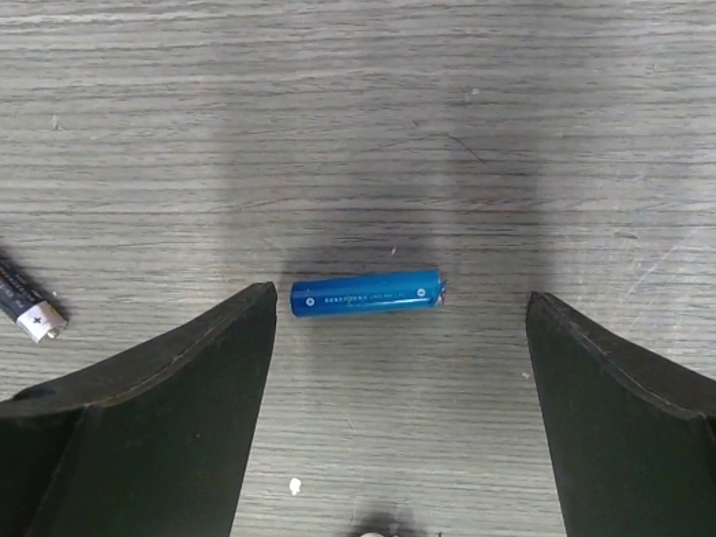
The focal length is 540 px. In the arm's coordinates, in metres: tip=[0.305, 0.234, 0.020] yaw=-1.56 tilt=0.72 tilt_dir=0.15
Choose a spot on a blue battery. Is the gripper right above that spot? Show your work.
Blue battery: at (411, 290)
Spot straight below the gripper: (399, 303)
Offset right in the image ≈ 0.004 m
Offset up in the image ≈ 0.005 m
Image right, in the arm's axes = (cos(yaw), sin(yaw)) = (cos(-1.56), sin(-1.56)) = (0.011, -1.000)
Image up, in the arm's axes = (-sin(yaw), cos(yaw)) = (1.000, 0.011)
Move = offset right × image right + offset up × image up = 0.004 × (0.011, -1.000) + 0.005 × (1.000, 0.011) = (0.005, -0.004) m
Goal = tip + move = (0.305, 0.234) + (0.005, -0.004) = (0.310, 0.230) m
Distance to move = √(0.005² + (-0.004)²) = 0.006 m
Lined up (within 0.02 m)? 0.006 < 0.02, so yes
